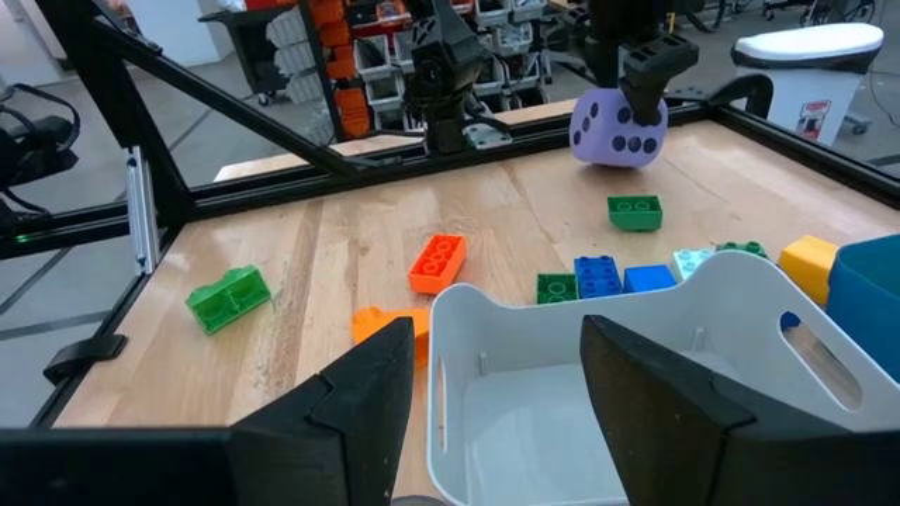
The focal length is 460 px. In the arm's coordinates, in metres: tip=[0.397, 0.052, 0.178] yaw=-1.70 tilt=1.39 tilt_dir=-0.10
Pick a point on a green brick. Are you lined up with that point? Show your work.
Green brick: pixel (222, 301)
Where the gripper would land, going straight down: below the picture
Offset right in the picture ≈ -0.238 m
Offset up in the picture ≈ 0.234 m
Picture right, in the arm's axes = (cos(yaw), sin(yaw)) = (cos(-1.70), sin(-1.70)) = (-0.129, -0.992)
Picture up, in the arm's axes = (-sin(yaw), cos(yaw)) = (0.992, -0.129)
Move = offset right × picture right + offset up × picture up = -0.238 × (-0.129, -0.992) + 0.234 × (0.992, -0.129) = (0.263, 0.206) m
New position = tip + move = (0.397, 0.052) + (0.263, 0.206) = (0.660, 0.258) m
Length of the move = √(0.263² + 0.206²) = 0.334 m
Lined up (within 0.02 m)? 0.334 ≥ 0.02, so no
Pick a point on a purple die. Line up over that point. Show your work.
Purple die: pixel (611, 141)
Where the gripper would land, going straight down: below the picture
Offset right in the picture ≈ 0.144 m
Offset up in the picture ≈ 0.396 m
Picture right, in the arm's axes = (cos(yaw), sin(yaw)) = (cos(-1.70), sin(-1.70)) = (-0.129, -0.992)
Picture up, in the arm's axes = (-sin(yaw), cos(yaw)) = (0.992, -0.129)
Move = offset right × picture right + offset up × picture up = 0.144 × (-0.129, -0.992) + 0.396 × (0.992, -0.129) = (0.374, -0.194) m
New position = tip + move = (0.397, 0.052) + (0.374, -0.194) = (0.771, -0.142) m
Length of the move = √(0.374² + (-0.194)²) = 0.421 m
Lined up before the move (within 0.02 m)? 0.421 ≥ 0.02, so no
